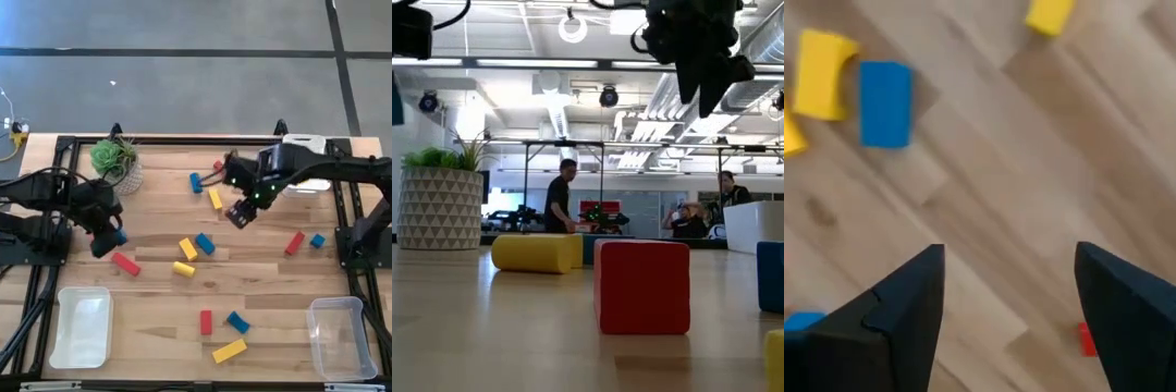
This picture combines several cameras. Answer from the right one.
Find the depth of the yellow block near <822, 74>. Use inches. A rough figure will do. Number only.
10
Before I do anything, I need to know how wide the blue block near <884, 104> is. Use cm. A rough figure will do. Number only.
4
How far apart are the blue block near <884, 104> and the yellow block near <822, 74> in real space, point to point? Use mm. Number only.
55
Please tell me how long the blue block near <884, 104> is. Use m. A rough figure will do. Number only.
0.06
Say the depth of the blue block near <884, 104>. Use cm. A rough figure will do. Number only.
26
